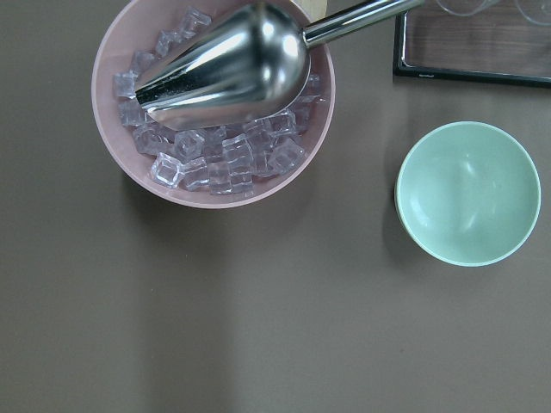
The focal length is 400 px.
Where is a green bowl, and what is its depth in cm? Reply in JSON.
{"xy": [467, 194], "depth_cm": 41.4}
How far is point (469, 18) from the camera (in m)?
0.426
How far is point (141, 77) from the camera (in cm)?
33.9
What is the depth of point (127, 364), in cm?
40.3
